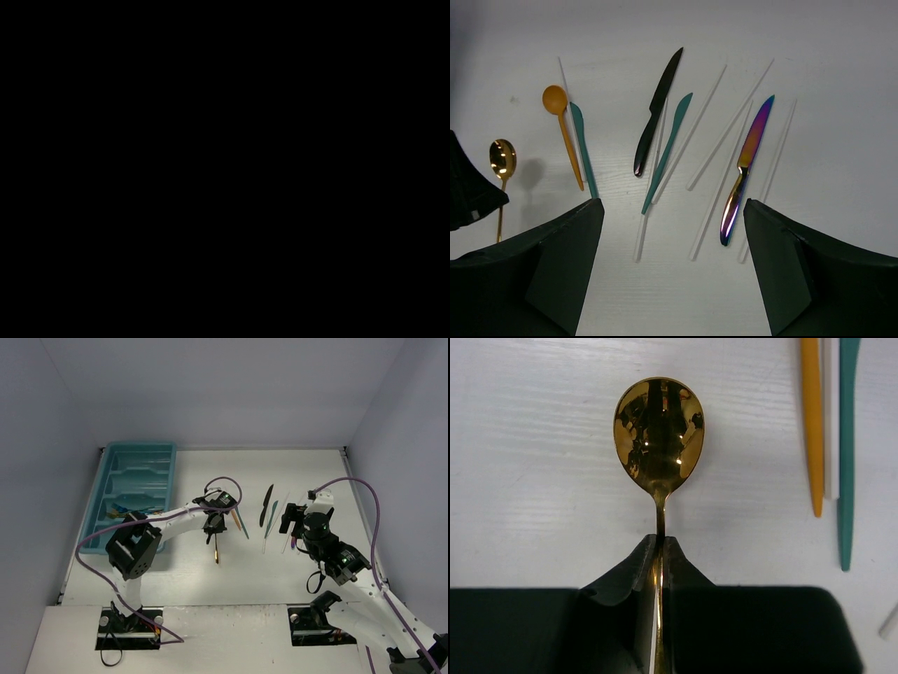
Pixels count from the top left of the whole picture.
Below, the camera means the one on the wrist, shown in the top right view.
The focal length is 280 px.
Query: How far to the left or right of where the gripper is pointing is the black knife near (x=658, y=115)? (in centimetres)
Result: 2.1 cm to the left
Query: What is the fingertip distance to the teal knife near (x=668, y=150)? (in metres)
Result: approx. 0.231 m
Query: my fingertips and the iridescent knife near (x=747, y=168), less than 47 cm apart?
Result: yes
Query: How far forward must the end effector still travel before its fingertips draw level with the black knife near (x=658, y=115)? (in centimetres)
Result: approx. 23.3 cm
